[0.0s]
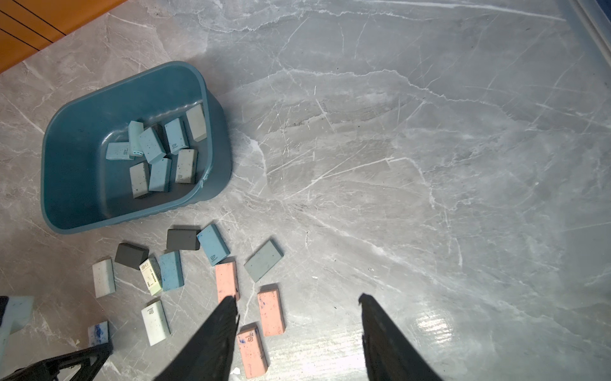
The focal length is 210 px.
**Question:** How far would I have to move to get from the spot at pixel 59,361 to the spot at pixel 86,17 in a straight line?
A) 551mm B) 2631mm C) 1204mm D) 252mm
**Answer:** A

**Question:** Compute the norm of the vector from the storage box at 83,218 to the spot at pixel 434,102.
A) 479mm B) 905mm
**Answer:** A

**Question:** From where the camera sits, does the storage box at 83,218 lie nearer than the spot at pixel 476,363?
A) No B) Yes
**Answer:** A

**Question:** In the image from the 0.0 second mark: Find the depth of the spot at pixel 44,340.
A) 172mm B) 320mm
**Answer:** B

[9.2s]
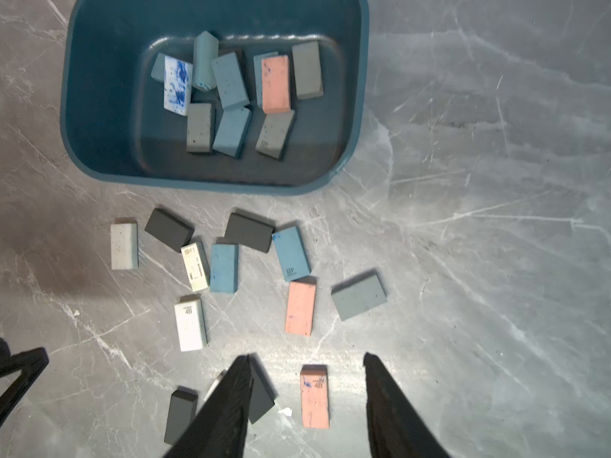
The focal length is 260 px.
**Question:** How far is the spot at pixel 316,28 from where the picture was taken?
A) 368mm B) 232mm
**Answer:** B

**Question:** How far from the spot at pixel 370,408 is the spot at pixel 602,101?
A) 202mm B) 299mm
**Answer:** B

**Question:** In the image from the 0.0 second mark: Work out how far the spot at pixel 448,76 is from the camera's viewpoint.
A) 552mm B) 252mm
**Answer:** B

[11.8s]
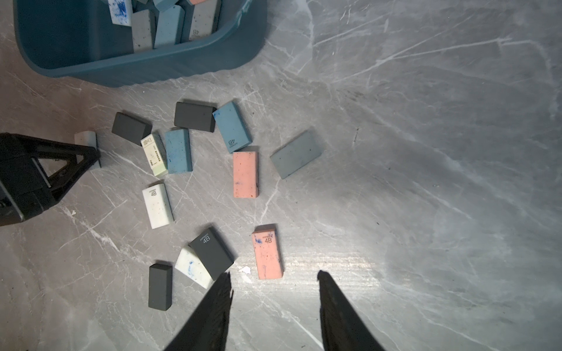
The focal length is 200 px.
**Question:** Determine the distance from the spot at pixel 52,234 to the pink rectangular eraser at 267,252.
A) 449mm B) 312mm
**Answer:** B

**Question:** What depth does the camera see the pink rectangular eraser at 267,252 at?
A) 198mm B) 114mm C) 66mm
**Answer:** A

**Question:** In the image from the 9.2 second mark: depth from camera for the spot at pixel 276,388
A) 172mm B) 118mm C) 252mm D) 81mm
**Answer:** C

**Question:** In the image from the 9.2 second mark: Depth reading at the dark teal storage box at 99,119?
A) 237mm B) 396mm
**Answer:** A

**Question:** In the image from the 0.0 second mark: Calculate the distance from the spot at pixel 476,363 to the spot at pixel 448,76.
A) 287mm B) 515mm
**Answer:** A

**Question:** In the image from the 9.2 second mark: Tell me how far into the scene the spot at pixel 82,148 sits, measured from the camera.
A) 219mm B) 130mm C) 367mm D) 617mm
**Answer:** A

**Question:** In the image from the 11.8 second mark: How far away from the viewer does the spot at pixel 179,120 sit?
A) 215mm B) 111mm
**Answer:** A

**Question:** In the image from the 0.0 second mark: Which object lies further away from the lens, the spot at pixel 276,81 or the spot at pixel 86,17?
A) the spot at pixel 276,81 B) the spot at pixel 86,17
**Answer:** B

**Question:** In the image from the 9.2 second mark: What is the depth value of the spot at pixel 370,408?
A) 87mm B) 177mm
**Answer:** A

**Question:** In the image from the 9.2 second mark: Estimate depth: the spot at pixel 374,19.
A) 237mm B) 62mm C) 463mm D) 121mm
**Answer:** A

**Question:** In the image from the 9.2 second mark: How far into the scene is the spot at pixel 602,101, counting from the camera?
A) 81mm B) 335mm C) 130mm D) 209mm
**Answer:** D

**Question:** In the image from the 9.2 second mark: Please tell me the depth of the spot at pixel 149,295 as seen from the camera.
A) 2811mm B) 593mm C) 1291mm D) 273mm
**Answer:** D

